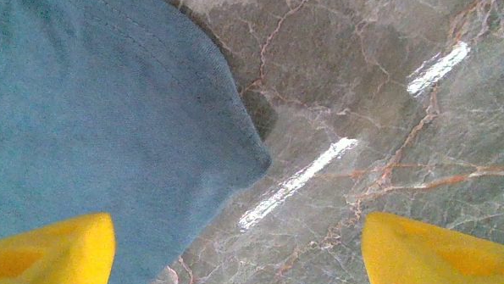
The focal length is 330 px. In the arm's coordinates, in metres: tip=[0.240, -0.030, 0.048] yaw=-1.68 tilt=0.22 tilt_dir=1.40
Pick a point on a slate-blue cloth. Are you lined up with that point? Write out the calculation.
Slate-blue cloth: pixel (102, 106)
Where the gripper would land: (253, 175)
Offset right in the picture ≈ -0.061 m
Offset up in the picture ≈ 0.015 m
Picture right, in the arm's axes = (cos(yaw), sin(yaw)) = (cos(-1.68), sin(-1.68)) = (-0.109, -0.994)
Picture up, in the arm's axes = (-sin(yaw), cos(yaw)) = (0.994, -0.109)
Move = offset right * picture right + offset up * picture up = -0.061 * (-0.109, -0.994) + 0.015 * (0.994, -0.109) = (0.022, 0.059) m
Goal = tip + move = (0.240, -0.030) + (0.022, 0.059) = (0.262, 0.029) m
Distance to move = sqrt(0.022^2 + 0.059^2) = 0.063 m
Lined up (within 0.02 m)? 0.063 >= 0.02, so no
